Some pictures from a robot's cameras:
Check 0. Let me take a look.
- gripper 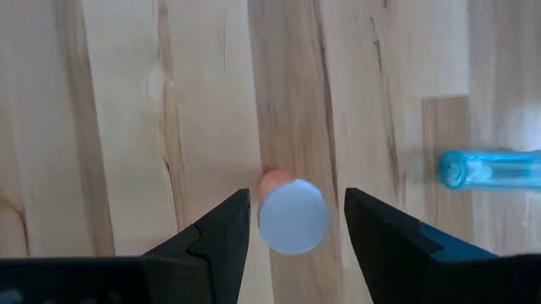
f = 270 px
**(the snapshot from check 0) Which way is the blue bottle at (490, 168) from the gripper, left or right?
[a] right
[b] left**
a

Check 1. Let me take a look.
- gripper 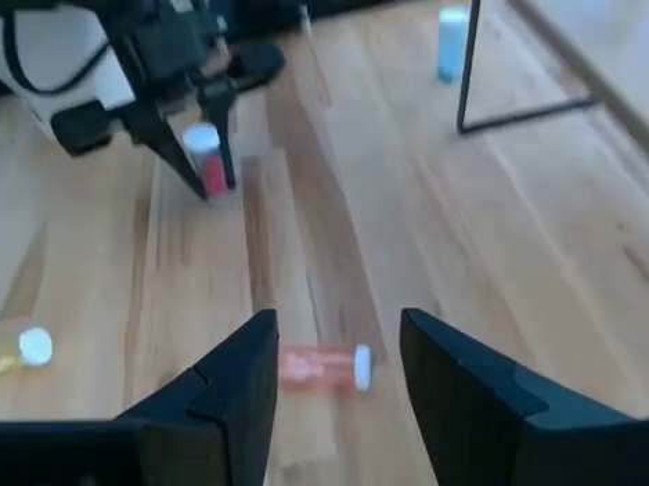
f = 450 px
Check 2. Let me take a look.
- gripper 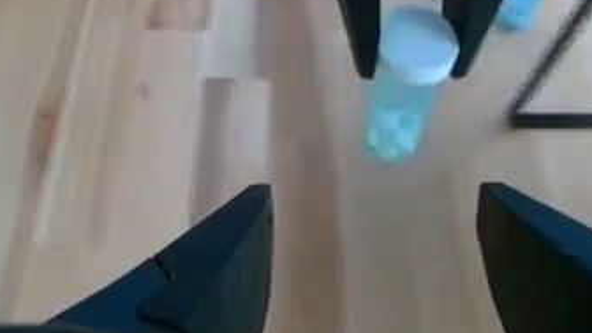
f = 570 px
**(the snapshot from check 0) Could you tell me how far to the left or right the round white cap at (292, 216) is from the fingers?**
Left by 0.4 cm.

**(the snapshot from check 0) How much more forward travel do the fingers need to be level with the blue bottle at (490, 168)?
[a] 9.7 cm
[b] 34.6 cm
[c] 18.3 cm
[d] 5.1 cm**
d

